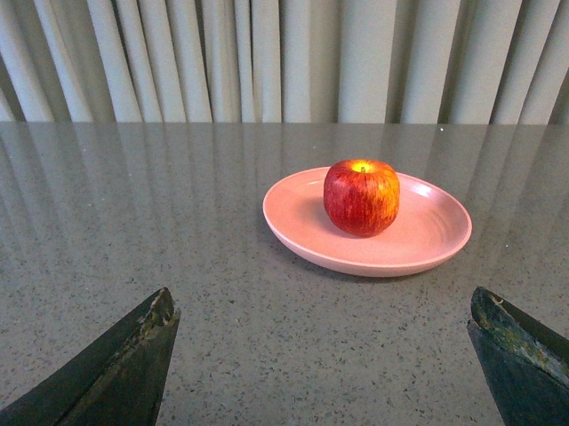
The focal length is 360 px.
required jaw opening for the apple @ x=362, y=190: 6.6 centimeters
